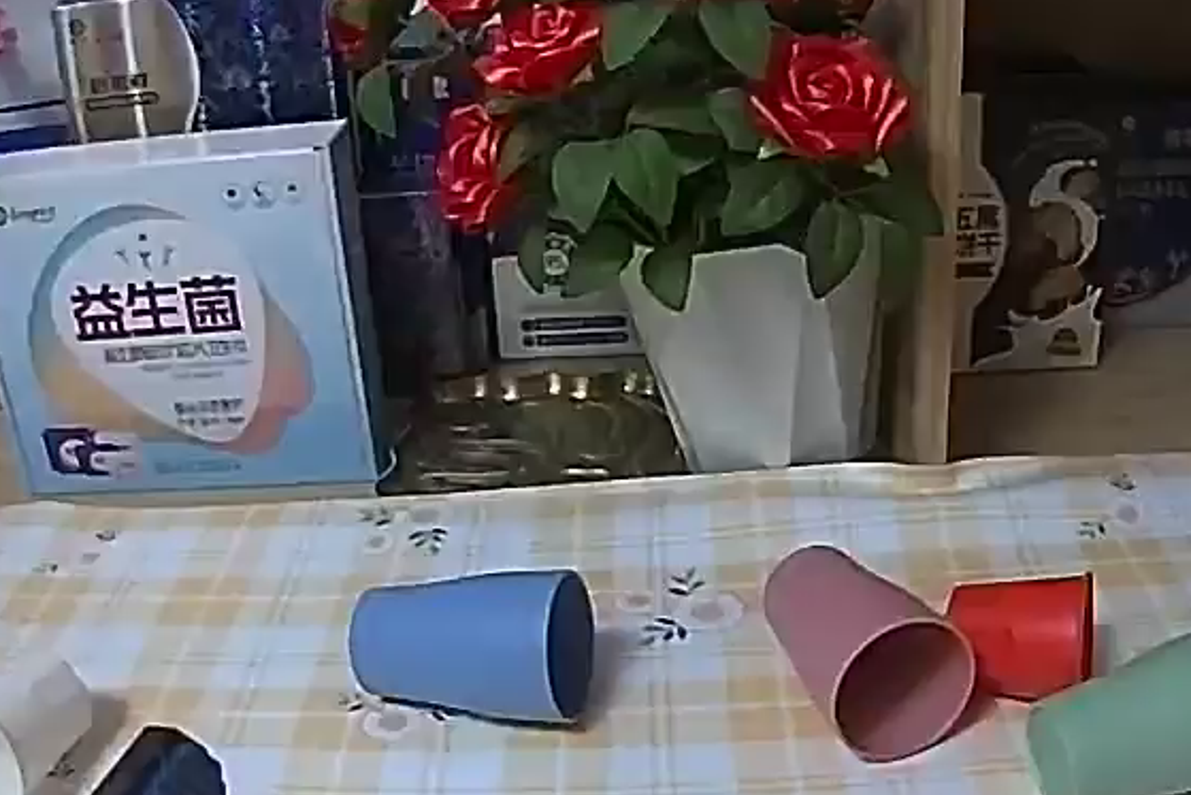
To push the white cup at (5, 729) aside, should the gripper travel along the left or right part of the frame?
A. right
B. left
B
If a person looks straight into the lens, is the blue cup at (491, 644) on their right side relative to the green cup at (1177, 721)?
A. no
B. yes
B
Suppose the white cup at (5, 729) and the blue cup at (491, 644) switched positions. On which side of the blue cup at (491, 644) would the white cup at (5, 729) then be, left or right?
A. right
B. left
A
